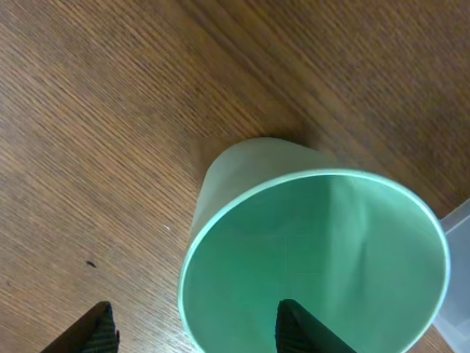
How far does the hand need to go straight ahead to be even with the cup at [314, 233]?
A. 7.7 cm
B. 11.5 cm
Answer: A. 7.7 cm
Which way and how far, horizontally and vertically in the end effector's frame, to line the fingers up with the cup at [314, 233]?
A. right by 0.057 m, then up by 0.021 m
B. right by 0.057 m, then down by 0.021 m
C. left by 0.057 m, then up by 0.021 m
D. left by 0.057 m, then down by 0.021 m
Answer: B. right by 0.057 m, then down by 0.021 m
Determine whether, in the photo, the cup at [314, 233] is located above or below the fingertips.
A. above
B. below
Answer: A. above
